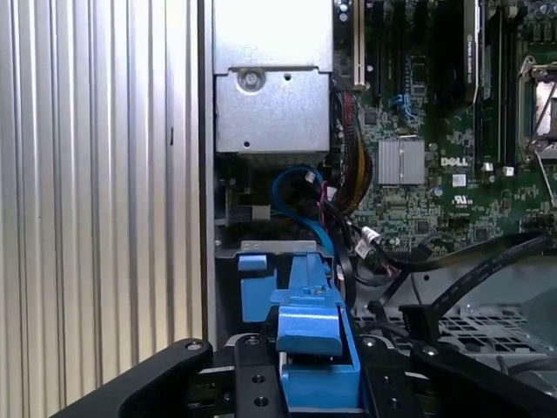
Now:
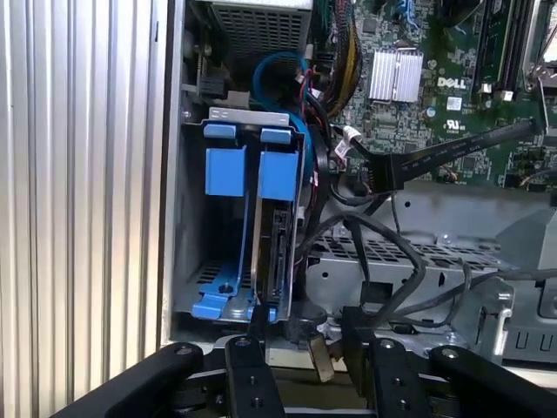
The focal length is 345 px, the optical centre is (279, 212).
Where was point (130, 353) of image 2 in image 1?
out of view
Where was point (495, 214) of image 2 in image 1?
[514, 279]
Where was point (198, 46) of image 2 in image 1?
[224, 180]
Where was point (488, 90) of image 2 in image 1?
[490, 168]
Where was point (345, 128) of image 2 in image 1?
[364, 229]
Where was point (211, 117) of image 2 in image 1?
[243, 250]
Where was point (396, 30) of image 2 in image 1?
[395, 120]
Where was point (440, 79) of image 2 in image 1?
[443, 159]
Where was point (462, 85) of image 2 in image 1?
[464, 163]
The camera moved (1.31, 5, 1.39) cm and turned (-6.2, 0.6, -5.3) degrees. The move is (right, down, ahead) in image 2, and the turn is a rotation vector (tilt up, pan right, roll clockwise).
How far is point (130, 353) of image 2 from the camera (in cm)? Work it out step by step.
Same point in image 1: out of view, so can't triangulate
Depth by eye ~ 37.3 cm
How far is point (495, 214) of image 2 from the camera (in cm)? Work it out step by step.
Same point in image 1: (514, 279)
Lens distortion: small
With the camera's turn undone = (514, 279) rotated by (6.2, -0.6, 5.3) degrees = (499, 261)
Shift in y = 261 - 214 = 47 px
Pixels from centre = 261 - 212 = 49 px
Depth = (focal length * move down - pixels from centre * move ahead) / shift = (345 * 5 - 49 * 1.39) / 47 = (1725 - 68.11) / 47 = 1656.89 / 47 = 35.3 cm
